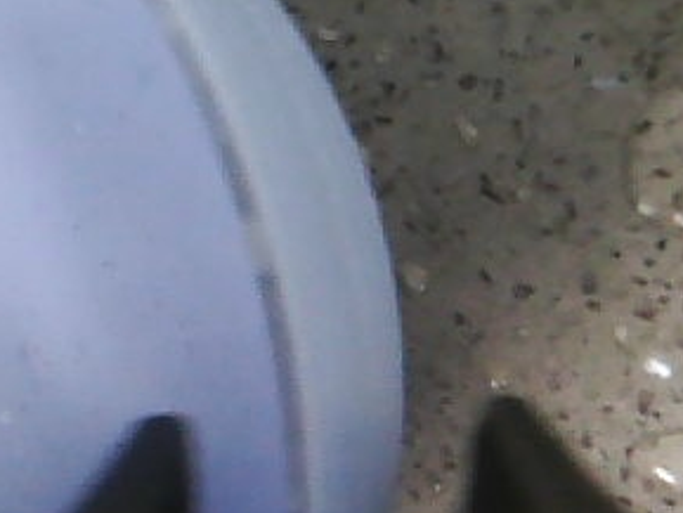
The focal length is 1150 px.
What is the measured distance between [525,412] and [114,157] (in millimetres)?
76

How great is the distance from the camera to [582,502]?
9.3 cm

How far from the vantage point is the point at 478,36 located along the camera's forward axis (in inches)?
6.10

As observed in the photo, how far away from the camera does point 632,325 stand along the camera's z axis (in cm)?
15.2

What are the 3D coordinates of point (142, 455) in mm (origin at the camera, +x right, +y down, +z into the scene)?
(-17, 17, 103)

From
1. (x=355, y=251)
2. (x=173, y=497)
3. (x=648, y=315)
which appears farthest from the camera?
(x=648, y=315)

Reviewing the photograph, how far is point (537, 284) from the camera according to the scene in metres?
0.157

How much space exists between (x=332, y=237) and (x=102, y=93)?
5.7 cm

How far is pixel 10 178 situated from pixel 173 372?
0.038 m

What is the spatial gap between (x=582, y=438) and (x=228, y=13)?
7.9cm

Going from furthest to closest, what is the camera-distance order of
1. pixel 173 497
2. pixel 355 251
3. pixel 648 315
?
1. pixel 648 315
2. pixel 355 251
3. pixel 173 497

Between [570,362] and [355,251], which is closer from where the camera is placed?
[355,251]

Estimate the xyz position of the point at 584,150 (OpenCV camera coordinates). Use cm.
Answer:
(3.2, -1.4, 15.1)

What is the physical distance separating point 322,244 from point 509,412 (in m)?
0.026

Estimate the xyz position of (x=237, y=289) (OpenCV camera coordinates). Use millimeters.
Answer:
(-14, 4, 159)

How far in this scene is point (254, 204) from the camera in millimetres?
108

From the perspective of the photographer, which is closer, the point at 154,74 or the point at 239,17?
the point at 239,17

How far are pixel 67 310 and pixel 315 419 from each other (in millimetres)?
69

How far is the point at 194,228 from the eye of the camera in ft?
0.523

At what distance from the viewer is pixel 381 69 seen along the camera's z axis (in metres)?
0.161

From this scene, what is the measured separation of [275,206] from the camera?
10.8 cm

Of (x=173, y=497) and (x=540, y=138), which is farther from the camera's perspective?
(x=540, y=138)

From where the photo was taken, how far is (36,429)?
172 mm
